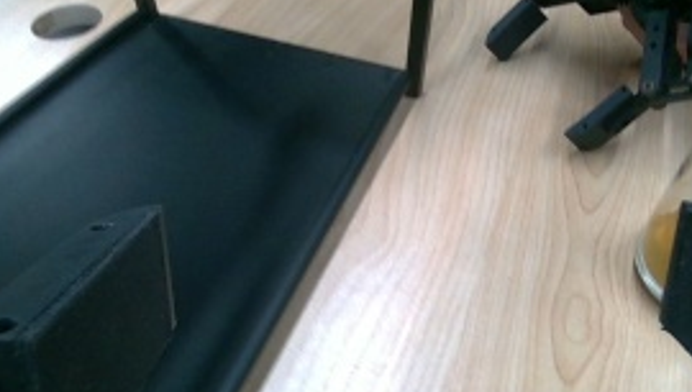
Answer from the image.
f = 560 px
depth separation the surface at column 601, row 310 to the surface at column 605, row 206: 4.3 cm
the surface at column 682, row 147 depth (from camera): 32.8 cm
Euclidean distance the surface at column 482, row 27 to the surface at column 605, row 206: 18.3 cm
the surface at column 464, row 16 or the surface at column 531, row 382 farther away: The surface at column 464, row 16
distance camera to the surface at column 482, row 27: 41.7 cm
